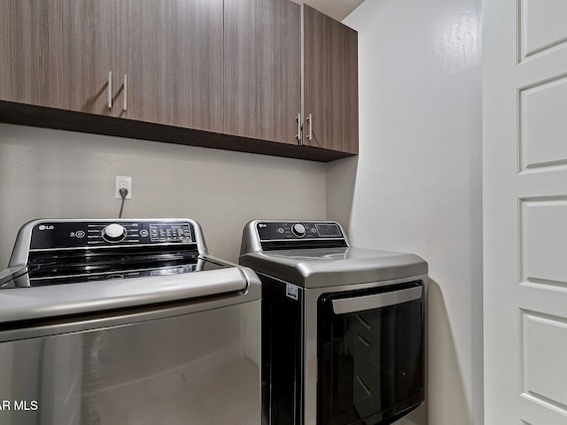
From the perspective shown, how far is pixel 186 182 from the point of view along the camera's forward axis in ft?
5.13

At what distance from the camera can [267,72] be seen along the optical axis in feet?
4.76

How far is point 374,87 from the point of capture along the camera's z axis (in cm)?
166

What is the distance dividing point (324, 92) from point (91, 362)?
154 centimetres

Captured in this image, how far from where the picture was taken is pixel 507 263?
1.02m

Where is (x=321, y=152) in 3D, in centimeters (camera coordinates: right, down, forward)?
(22, -35, 172)

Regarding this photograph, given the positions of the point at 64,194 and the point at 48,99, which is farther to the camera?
the point at 64,194

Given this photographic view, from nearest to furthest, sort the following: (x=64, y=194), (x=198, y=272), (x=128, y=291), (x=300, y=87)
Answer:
1. (x=128, y=291)
2. (x=198, y=272)
3. (x=64, y=194)
4. (x=300, y=87)

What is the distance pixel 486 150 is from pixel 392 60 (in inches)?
30.9

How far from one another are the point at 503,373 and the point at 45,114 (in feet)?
6.24

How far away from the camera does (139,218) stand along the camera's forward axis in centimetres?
136

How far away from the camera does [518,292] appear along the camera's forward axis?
0.99 meters

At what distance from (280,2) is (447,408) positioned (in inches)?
81.4

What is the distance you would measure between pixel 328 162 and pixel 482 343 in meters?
1.30

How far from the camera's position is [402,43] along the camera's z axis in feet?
5.01

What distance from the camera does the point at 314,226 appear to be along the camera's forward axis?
5.62 feet

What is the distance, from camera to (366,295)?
1.13 meters

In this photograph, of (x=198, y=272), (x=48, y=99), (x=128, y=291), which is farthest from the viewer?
(x=48, y=99)

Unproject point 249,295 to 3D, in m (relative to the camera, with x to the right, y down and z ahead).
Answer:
(-0.10, 0.24, 0.87)

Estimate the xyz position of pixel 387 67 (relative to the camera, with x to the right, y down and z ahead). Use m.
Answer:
(0.56, -0.79, 1.59)

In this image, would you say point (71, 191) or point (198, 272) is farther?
point (71, 191)

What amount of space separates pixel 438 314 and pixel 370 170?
82 cm

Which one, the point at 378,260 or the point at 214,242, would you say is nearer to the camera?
the point at 378,260
